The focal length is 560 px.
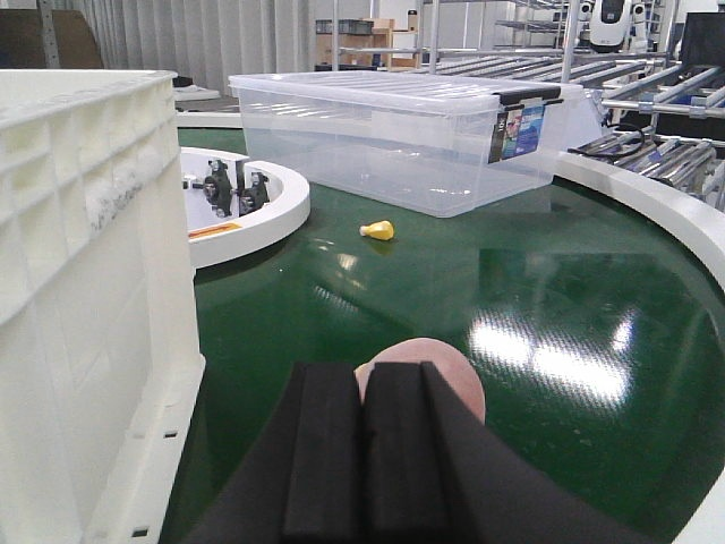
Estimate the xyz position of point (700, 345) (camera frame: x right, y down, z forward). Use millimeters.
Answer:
(301, 82, 501)

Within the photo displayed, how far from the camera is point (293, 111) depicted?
3.356 feet

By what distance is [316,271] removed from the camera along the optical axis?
64.6 cm

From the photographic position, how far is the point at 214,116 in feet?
5.353

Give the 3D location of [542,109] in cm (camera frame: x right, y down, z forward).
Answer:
(29.4, -23.5, 91.7)

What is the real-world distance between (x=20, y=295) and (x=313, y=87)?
830 millimetres

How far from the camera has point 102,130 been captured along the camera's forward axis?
0.246 m

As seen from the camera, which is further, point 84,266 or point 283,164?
point 283,164

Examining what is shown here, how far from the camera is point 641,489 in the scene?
341 millimetres

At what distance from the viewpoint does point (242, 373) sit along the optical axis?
447 millimetres

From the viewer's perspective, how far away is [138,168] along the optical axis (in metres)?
0.301

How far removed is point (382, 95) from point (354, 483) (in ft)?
2.675

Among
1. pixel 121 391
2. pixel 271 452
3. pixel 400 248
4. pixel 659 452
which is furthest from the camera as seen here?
pixel 400 248

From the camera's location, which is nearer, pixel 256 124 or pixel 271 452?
pixel 271 452

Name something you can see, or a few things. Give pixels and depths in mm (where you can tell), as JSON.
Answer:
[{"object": "clear lidded tote", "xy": [397, 141]}, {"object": "pink ball", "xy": [455, 368], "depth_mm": 344}]

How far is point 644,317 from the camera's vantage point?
0.549 metres

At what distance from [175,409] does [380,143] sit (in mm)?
601

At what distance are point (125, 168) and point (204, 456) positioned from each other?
0.190 metres
